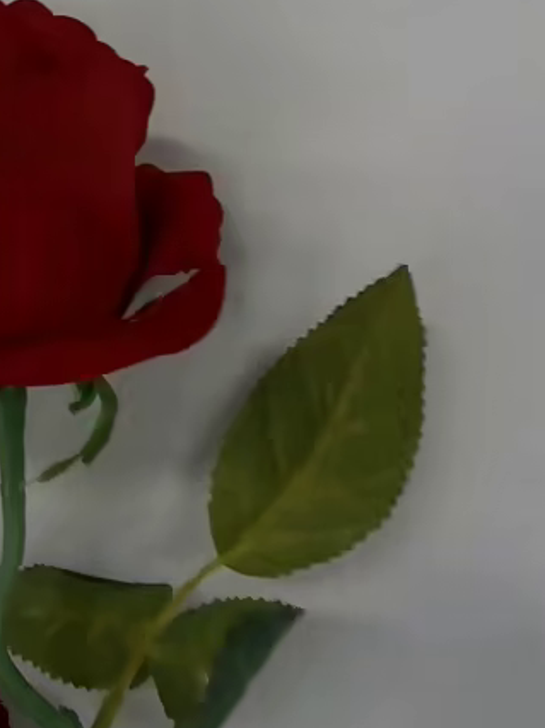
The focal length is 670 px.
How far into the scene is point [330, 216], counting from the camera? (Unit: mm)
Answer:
I'd say 165 millimetres.
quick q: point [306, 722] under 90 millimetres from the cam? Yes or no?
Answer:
No
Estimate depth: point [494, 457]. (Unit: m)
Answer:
0.170 metres from the camera.
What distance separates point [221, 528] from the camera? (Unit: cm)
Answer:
It's about 15.8 centimetres away.
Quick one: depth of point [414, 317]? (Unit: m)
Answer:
Looks like 0.159 metres.
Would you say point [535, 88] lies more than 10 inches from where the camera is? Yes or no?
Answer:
No
